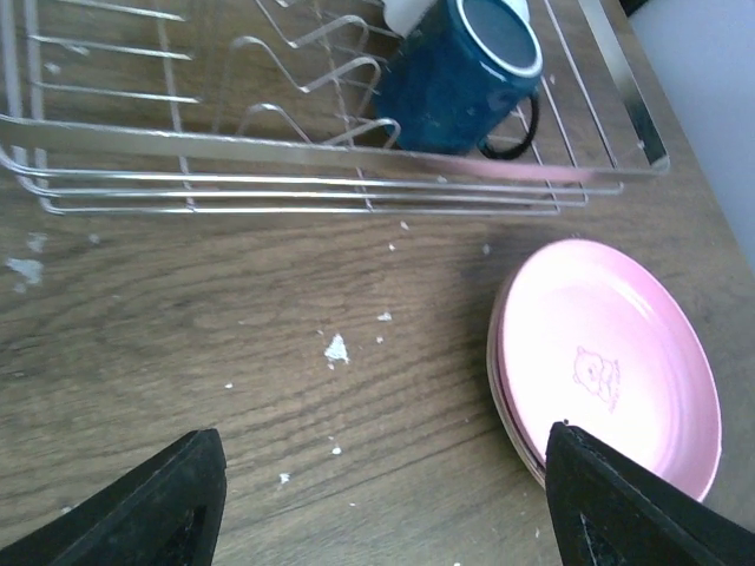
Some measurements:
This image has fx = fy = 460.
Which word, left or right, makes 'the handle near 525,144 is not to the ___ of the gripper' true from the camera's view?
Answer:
Left
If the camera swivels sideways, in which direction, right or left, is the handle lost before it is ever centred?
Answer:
Left
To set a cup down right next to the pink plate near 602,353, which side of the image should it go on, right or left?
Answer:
Right
